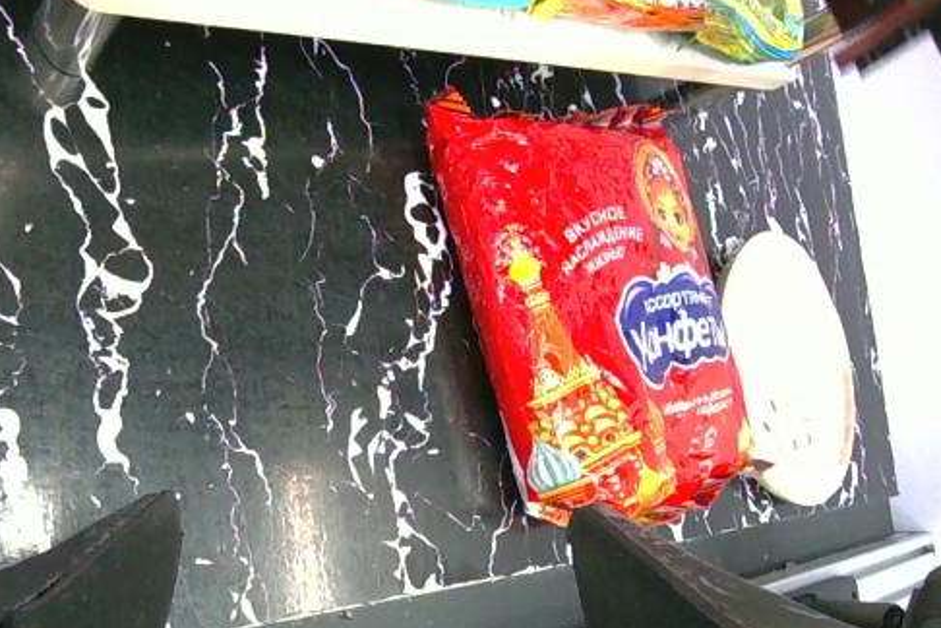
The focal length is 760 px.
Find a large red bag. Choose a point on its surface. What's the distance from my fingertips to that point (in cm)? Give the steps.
Where the fingertips would meet: at (380, 522), depth ≈ 14.9 cm
Large red bag: at (570, 212), depth ≈ 36.8 cm
Forward = object depth − fingertip depth = 36.8 − 14.9 = 21.9 cm
Right of the fingertips ≈ 9.0 cm
Down from the fingertips ≈ -12.3 cm
Distance = √(forward² + right² + down²) = √(21.9² + 9.0² + (-12.3)²) = 26.7 cm
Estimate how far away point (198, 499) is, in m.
0.28
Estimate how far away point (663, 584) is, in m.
0.11
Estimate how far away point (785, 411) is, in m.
0.56
